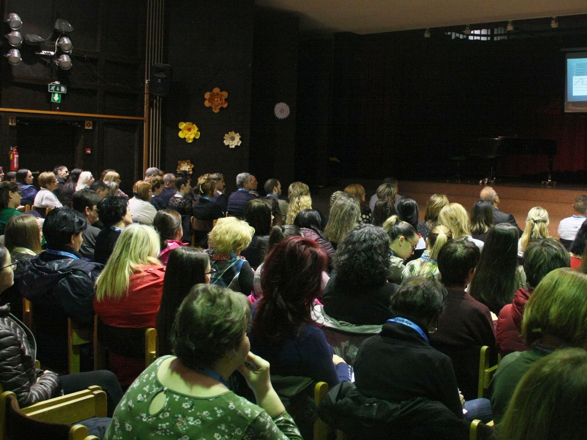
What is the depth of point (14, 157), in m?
8.688
